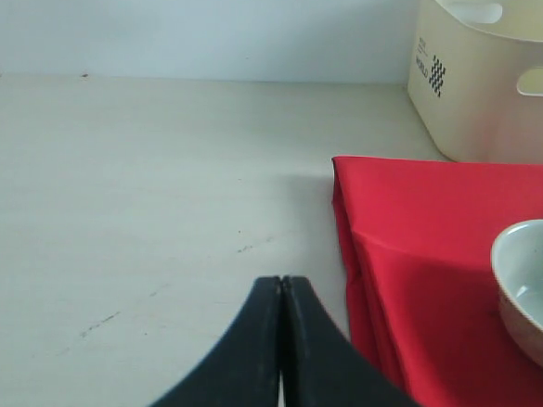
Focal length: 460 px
I wonder if the table at (122, 219) is further away from the camera than the surface at (402, 238). Yes
Find the real distance, not the image one, between the table at (122, 219) and the surface at (271, 375). Roughly is fine. Don't use digits. Thirty-four centimetres
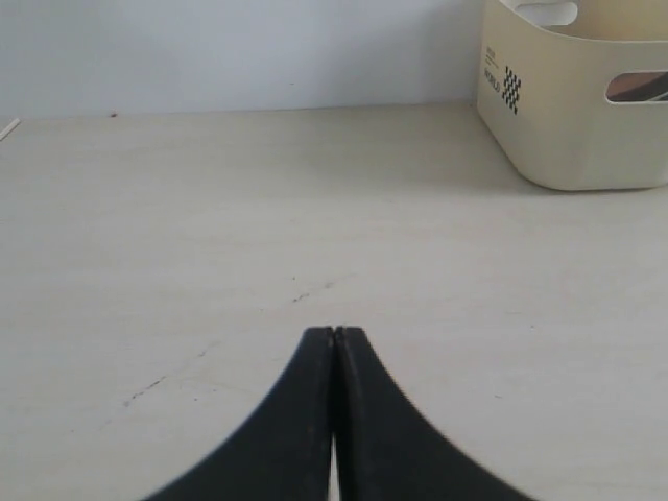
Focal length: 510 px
I wonder if the surface at (244, 352) is further away from the camera than the surface at (531, 182). No
Find the real distance, not the image one, between the surface at (284, 193) and the cream bin at (574, 94). Roughly is fine. Don't use digits. Twenty-six centimetres
